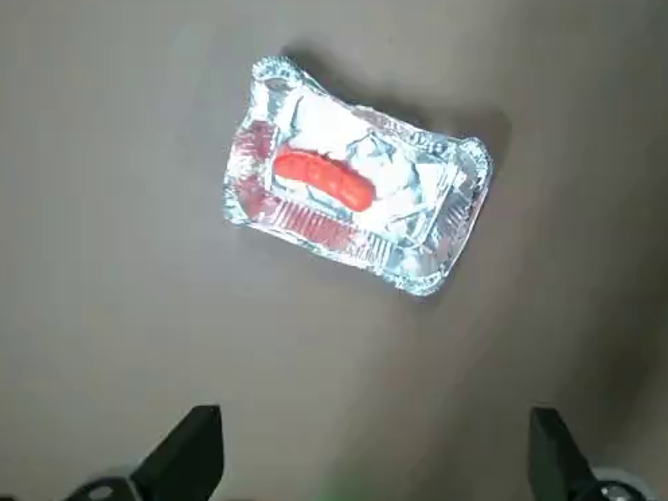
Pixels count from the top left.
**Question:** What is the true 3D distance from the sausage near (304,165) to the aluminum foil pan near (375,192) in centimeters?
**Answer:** Somewhere around 7.2 centimetres.

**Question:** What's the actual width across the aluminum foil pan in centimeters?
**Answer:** I'd estimate 14.2 centimetres.

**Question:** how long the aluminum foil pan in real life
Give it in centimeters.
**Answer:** I'd say 22.7 centimetres.

